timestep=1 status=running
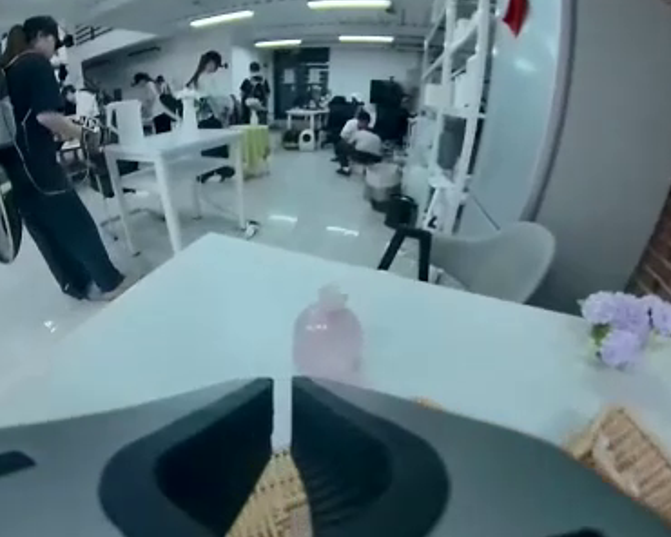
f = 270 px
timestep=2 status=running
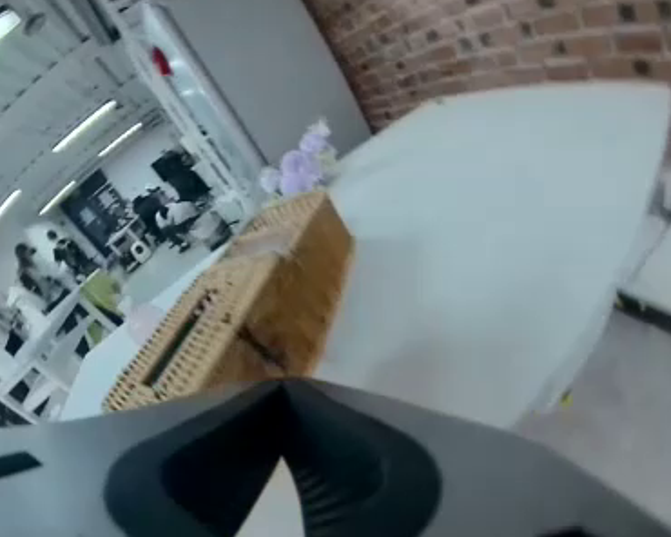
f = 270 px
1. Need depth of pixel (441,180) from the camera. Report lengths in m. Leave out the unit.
0.38
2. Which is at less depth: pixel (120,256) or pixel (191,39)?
pixel (191,39)
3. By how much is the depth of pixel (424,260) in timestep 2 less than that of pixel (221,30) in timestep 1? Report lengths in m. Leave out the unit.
3.30
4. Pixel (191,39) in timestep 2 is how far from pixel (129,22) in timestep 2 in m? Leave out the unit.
0.76
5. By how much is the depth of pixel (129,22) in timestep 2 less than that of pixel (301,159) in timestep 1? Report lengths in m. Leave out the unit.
3.47
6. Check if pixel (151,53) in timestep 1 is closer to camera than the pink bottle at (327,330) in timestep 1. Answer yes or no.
no
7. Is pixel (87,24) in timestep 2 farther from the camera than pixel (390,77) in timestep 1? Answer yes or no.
no
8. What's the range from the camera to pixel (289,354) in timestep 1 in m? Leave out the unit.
0.31
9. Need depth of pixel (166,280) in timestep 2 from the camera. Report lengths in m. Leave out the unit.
3.03
